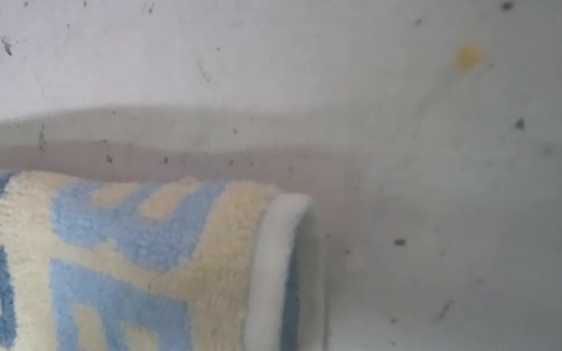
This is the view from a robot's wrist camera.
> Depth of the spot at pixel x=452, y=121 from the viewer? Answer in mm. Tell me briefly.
The spot at pixel x=452, y=121 sits about 96 millimetres away.
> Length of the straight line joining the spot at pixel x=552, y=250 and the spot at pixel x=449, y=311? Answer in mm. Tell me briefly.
Approximately 21 millimetres.
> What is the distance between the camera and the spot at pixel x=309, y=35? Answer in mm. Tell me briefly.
Maybe 101 millimetres.
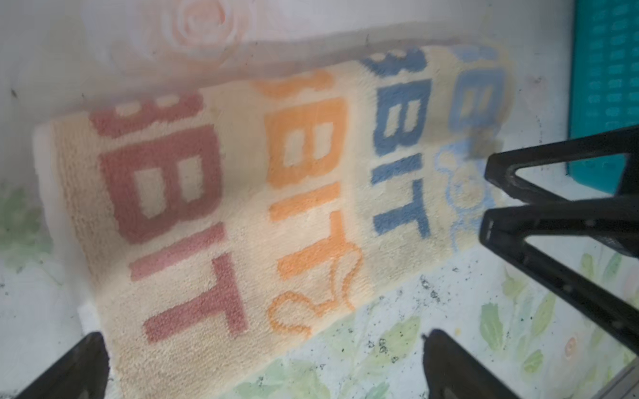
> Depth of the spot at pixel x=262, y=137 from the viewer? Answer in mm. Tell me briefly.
The spot at pixel x=262, y=137 sits about 132 millimetres away.
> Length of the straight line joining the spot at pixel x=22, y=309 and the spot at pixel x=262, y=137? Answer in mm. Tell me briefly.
Approximately 117 millimetres.
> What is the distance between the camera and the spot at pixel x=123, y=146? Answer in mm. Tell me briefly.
Maybe 104 millimetres.
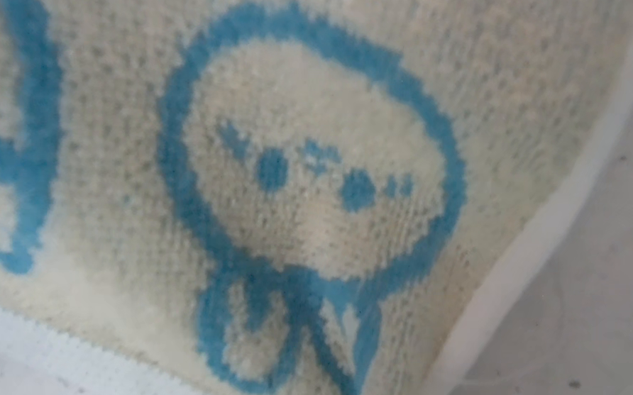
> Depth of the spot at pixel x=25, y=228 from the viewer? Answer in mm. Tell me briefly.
The spot at pixel x=25, y=228 sits about 87 millimetres away.
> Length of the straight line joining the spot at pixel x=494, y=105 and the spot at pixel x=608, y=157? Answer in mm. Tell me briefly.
Approximately 25 millimetres.
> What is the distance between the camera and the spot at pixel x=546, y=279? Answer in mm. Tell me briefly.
Maybe 86 millimetres.
